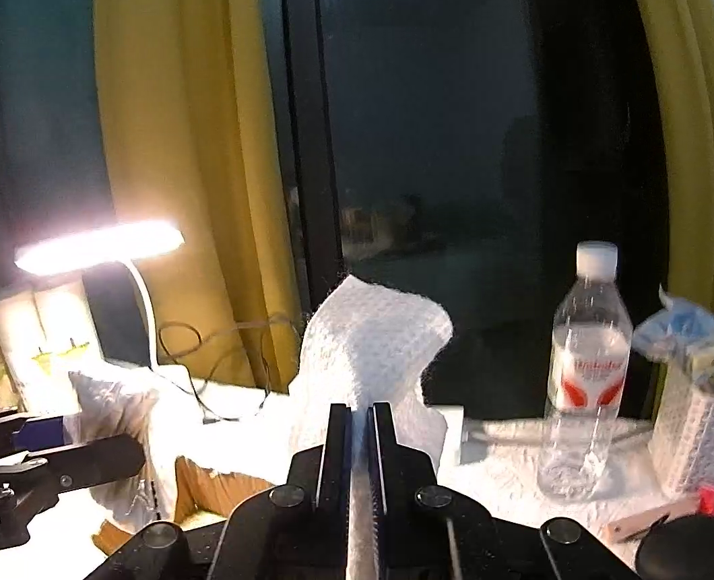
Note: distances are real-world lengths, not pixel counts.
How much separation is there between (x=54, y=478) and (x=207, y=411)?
41.1 centimetres

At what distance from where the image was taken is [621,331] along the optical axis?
0.853ft

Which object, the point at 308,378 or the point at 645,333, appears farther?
the point at 645,333

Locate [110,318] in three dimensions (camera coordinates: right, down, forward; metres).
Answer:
(-0.436, 0.046, 0.639)

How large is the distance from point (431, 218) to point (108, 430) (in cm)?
71.5

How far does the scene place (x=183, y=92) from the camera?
1.718ft

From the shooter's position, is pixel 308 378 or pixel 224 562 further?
pixel 308 378

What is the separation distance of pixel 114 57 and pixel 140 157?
17.6 cm

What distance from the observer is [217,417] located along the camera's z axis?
0.497m

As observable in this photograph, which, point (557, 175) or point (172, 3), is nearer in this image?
point (172, 3)

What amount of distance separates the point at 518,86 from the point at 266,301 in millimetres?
632

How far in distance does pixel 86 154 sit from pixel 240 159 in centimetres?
28.7

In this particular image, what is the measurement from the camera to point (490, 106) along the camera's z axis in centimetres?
72.4

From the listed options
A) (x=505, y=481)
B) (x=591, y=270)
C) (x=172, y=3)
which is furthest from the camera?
(x=172, y=3)

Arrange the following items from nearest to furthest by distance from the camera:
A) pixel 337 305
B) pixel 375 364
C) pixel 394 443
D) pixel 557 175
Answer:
1. pixel 394 443
2. pixel 375 364
3. pixel 337 305
4. pixel 557 175

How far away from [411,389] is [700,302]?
0.873m

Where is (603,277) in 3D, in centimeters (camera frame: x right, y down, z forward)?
(17.8, -1.0, 26.3)

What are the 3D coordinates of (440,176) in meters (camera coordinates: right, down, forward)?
(0.160, -0.218, 0.764)

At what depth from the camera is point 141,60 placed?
1.563ft

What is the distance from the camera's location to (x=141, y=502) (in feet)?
0.498

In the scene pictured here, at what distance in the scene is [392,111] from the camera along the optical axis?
0.735m

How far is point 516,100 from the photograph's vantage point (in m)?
0.718

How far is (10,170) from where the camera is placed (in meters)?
0.539
